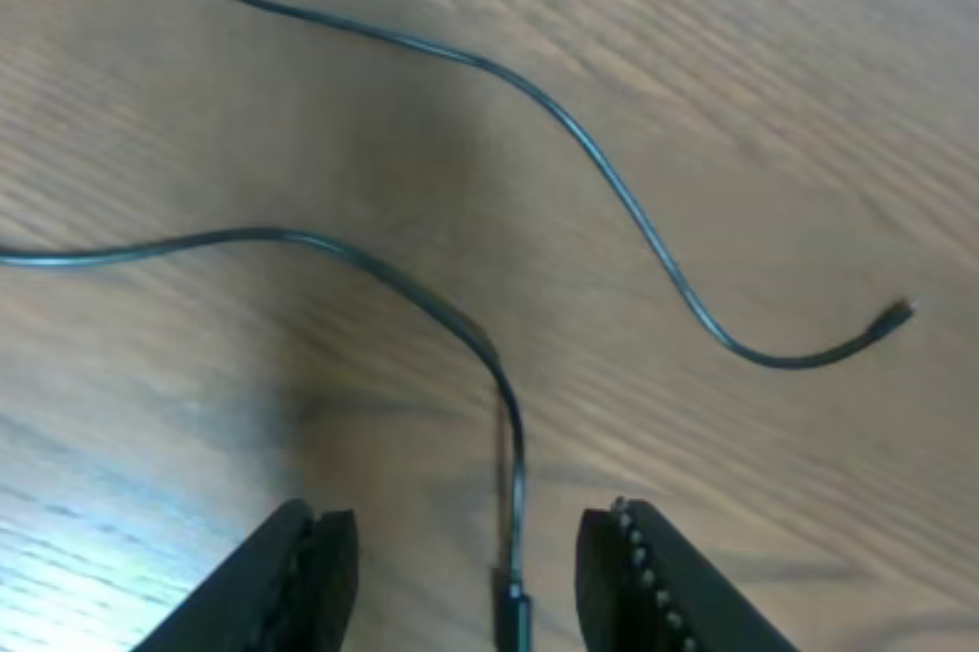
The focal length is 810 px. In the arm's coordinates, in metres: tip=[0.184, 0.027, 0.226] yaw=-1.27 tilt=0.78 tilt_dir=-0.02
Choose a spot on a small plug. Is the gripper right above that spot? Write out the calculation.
Small plug: pixel (515, 606)
Going straight down, the gripper lands at: (281, 505)
Gap right in the image: about 0.096 m
Gap up in the image: about -0.039 m
Image right, in the arm's axes = (cos(yaw), sin(yaw)) = (cos(-1.27), sin(-1.27)) = (0.296, -0.955)
Image up, in the arm's axes = (-sin(yaw), cos(yaw)) = (0.955, 0.296)
Move = gap right * image right + gap up * image up = 0.096 * (0.296, -0.955) + (-0.039) * (0.955, 0.296) = (-0.009, -0.103) m
Goal = tip + move = (0.184, 0.027) + (-0.009, -0.103) = (0.175, -0.076) m
Length of the move = sqrt((-0.009)^2 + (-0.103)^2) = 0.103 m
Lined up (within 0.02 m)? 0.103 >= 0.02, so no
